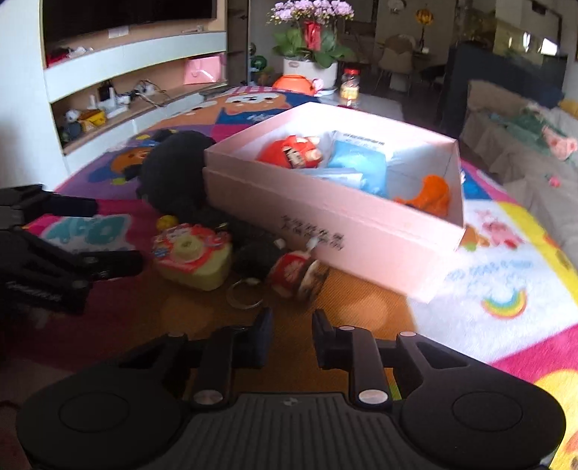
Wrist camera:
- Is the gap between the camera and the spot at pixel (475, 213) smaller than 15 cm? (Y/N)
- N
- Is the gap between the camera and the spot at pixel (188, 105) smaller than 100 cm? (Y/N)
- N
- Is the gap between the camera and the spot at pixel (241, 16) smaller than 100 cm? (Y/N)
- N
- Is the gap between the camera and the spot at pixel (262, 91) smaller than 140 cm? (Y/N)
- Y
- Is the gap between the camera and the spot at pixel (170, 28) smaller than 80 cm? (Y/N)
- N
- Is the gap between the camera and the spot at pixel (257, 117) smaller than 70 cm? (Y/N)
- Y
